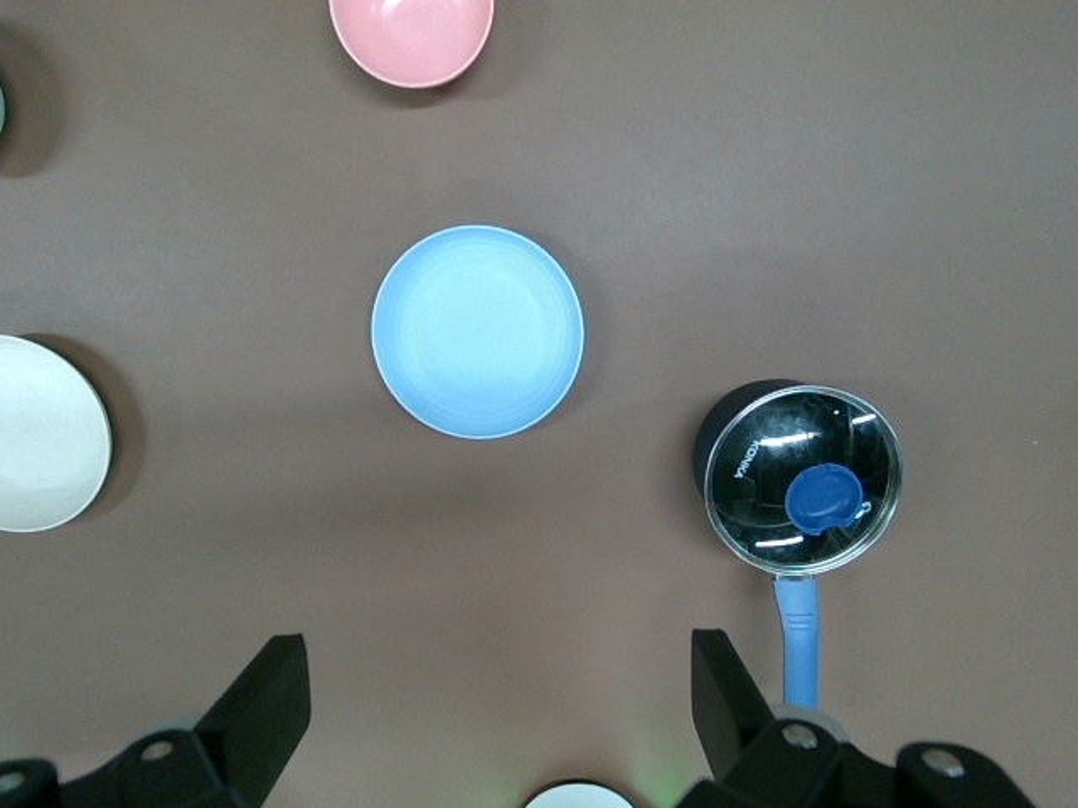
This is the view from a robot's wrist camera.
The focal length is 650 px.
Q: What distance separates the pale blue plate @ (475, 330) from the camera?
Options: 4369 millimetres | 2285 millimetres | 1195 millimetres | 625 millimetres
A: 625 millimetres
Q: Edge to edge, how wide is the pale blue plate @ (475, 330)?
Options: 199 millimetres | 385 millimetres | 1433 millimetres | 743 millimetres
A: 199 millimetres
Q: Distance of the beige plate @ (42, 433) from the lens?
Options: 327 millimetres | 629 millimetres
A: 629 millimetres
